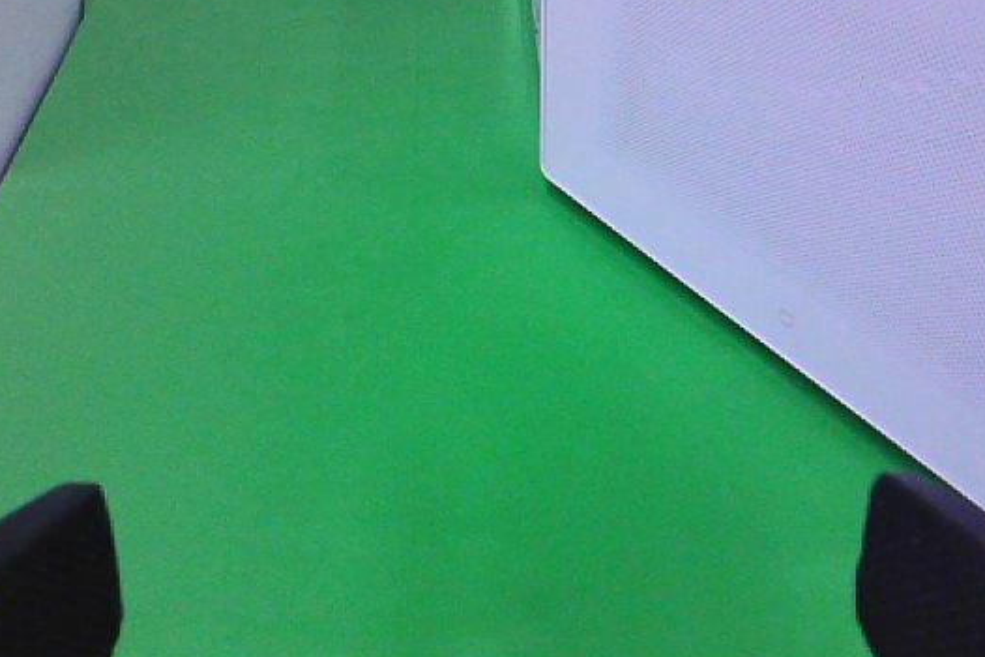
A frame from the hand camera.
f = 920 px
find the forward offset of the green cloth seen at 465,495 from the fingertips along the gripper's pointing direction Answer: About 0.258 m.
